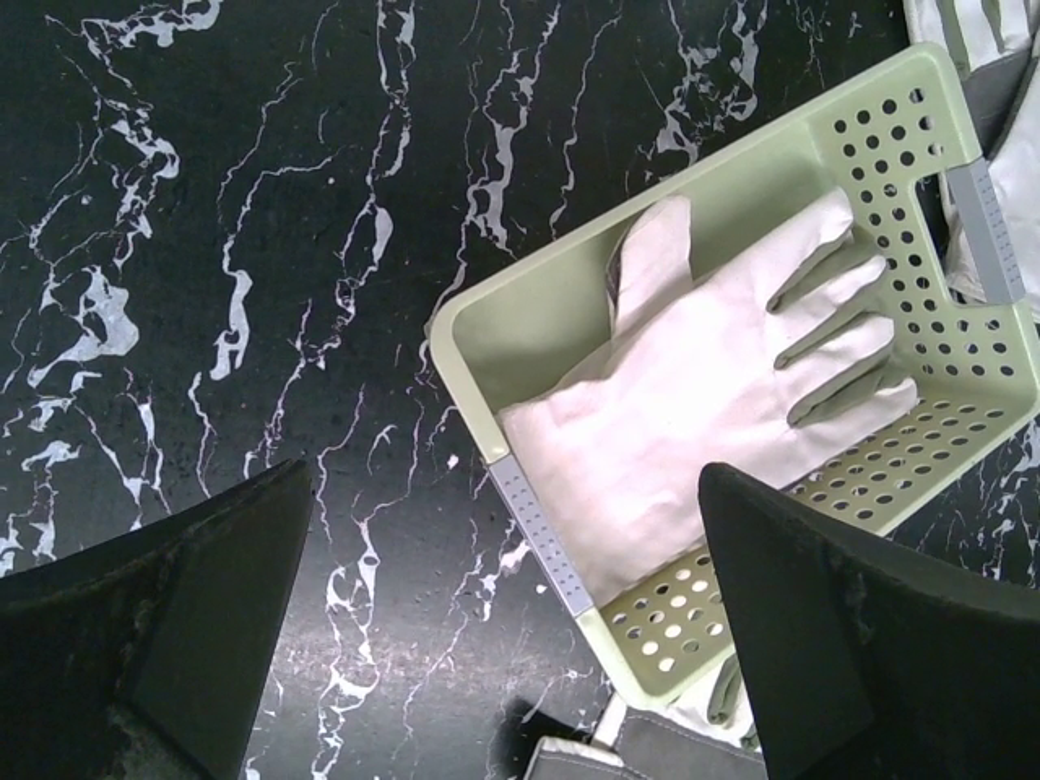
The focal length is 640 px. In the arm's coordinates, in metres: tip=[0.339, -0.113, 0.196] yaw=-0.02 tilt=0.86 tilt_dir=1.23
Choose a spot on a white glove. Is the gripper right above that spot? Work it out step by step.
White glove: at (684, 390)
Where the gripper would land: (383, 409)
Gap right in the picture ≈ 0.156 m
Gap up in the picture ≈ 0.009 m
Picture right, in the arm's axes = (cos(yaw), sin(yaw)) = (cos(-0.02), sin(-0.02)) = (1.000, -0.020)
Picture up, in the arm's axes = (-sin(yaw), cos(yaw)) = (0.020, 1.000)
Move = gap right × picture right + gap up × picture up = 0.156 × (1.000, -0.020) + 0.009 × (0.020, 1.000) = (0.156, 0.006) m
New position = tip + move = (0.339, -0.113) + (0.156, 0.006) = (0.495, -0.107) m
Distance to move = √(0.156² + 0.006²) = 0.156 m
Lined up (within 0.02 m)? 0.156 ≥ 0.02, so no
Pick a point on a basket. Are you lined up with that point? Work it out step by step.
Basket: at (894, 129)
Where the gripper would land: (383, 409)
Gap right in the picture ≈ 0.264 m
Gap up in the picture ≈ 0.150 m
Picture right, in the arm's axes = (cos(yaw), sin(yaw)) = (cos(-0.02), sin(-0.02)) = (1.000, -0.020)
Picture up, in the arm's axes = (-sin(yaw), cos(yaw)) = (0.020, 1.000)
Move = gap right × picture right + gap up × picture up = 0.264 × (1.000, -0.020) + 0.150 × (0.020, 1.000) = (0.267, 0.145) m
New position = tip + move = (0.339, -0.113) + (0.267, 0.145) = (0.606, 0.032) m
Distance to move = √(0.267² + 0.145²) = 0.304 m
Lined up (within 0.02 m)? 0.304 ≥ 0.02, so no
